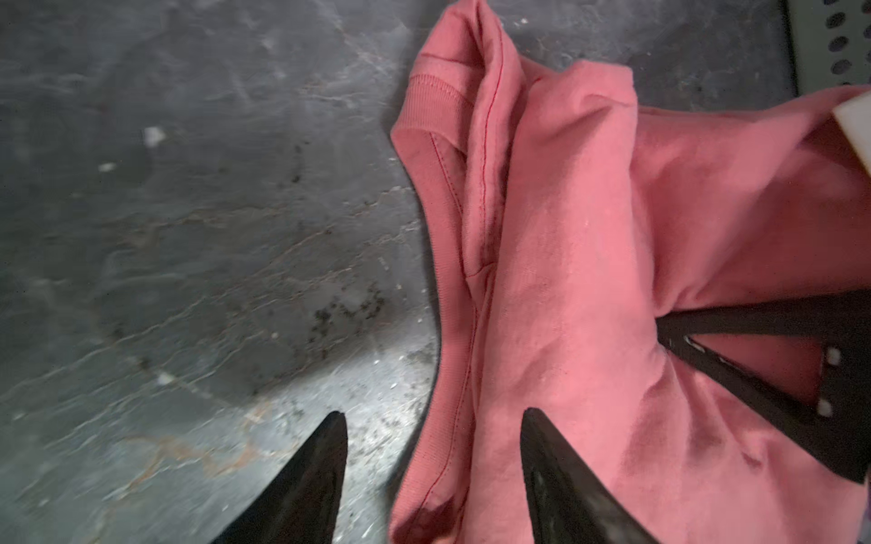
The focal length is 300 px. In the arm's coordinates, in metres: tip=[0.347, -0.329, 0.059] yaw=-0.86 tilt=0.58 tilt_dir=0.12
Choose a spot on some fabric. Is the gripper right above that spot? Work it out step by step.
Fabric: pixel (606, 212)
Where the gripper would land: (398, 381)
Offset right in the image: about 0.072 m
Offset up in the image: about 0.068 m
Image right, in the arm's axes = (cos(yaw), sin(yaw)) = (cos(-0.86), sin(-0.86)) = (0.652, -0.758)
Image up, in the arm's axes = (-sin(yaw), cos(yaw)) = (0.758, 0.652)
Move = offset right * image right + offset up * image up = 0.072 * (0.652, -0.758) + 0.068 * (0.758, 0.652) = (0.098, -0.010) m
Target = tip + move = (0.347, -0.329) + (0.098, -0.010) = (0.445, -0.339) m
Length of the move = sqrt(0.098^2 + (-0.010)^2) = 0.099 m
Lined up (within 0.02 m)? 0.099 >= 0.02, so no
